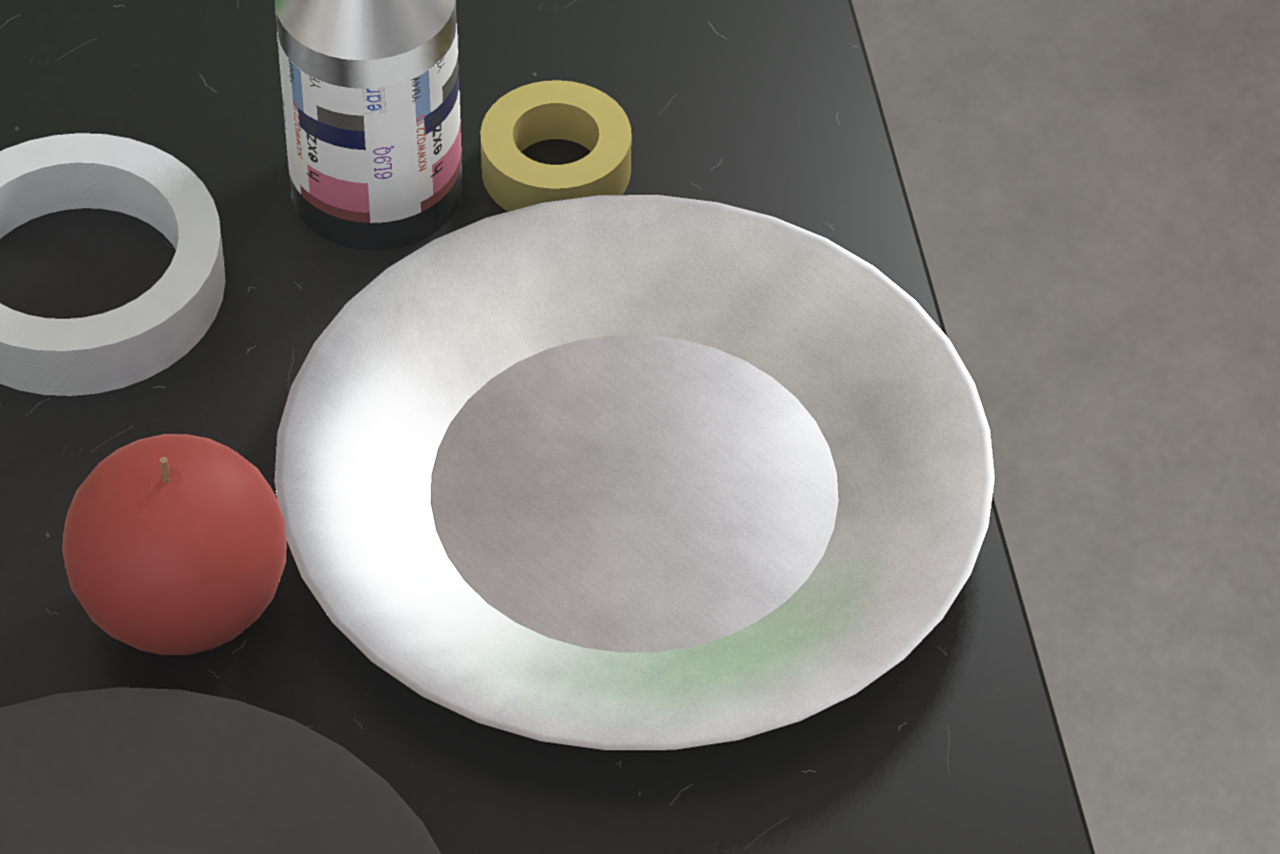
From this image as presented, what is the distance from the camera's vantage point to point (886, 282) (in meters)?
1.315

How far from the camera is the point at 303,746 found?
1.185m

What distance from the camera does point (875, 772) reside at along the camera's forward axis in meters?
1.206

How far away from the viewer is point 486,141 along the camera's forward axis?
1.361 meters

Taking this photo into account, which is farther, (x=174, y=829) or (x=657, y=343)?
(x=657, y=343)

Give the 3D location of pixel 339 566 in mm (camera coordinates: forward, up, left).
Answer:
(1236, -47, 100)

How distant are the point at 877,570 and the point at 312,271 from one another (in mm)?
245

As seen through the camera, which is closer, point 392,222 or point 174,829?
point 174,829

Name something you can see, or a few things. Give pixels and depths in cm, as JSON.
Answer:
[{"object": "plate", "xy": [634, 472], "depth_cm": 128.1}]

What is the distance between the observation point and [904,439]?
1281 millimetres

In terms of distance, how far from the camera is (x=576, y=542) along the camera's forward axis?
126.1 centimetres

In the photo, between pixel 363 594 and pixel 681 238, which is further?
pixel 681 238

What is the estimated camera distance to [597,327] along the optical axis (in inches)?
52.03

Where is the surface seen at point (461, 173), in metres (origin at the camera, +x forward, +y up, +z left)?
(1.364, 0.093, 0.066)

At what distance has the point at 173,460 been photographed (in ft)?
3.939

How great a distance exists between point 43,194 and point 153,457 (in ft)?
0.617

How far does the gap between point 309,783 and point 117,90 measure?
341 millimetres

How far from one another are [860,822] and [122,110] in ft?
1.362
